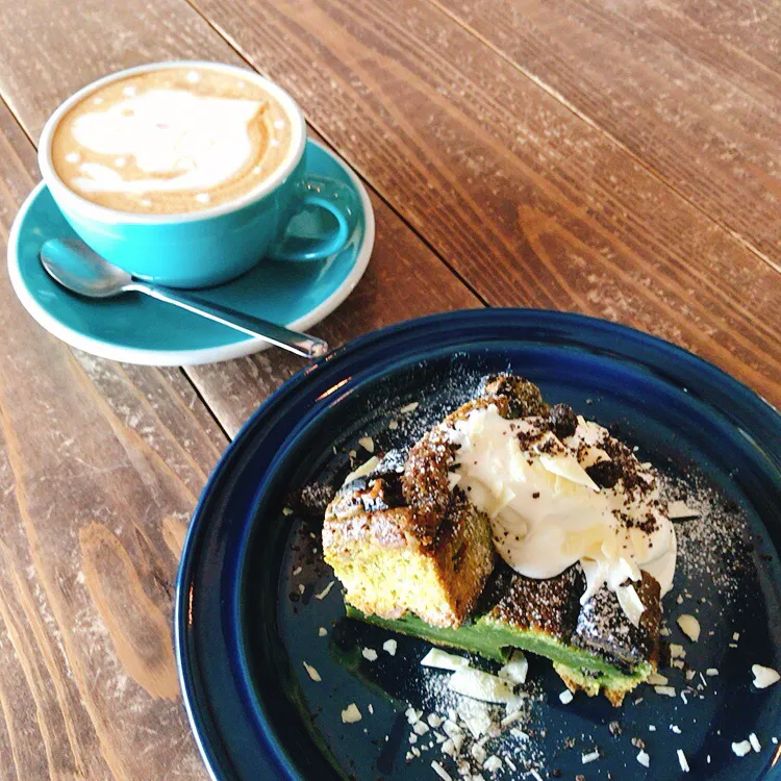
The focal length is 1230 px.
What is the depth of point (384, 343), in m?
0.47
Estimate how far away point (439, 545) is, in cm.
39.9
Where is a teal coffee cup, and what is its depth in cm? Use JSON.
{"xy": [207, 227], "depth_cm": 47.1}
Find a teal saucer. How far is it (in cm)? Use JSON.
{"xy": [174, 325], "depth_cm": 48.9}
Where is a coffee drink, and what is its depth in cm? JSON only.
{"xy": [172, 141], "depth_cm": 50.2}
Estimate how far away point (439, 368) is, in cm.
47.1
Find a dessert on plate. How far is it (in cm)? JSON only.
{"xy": [510, 540], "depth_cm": 41.7}
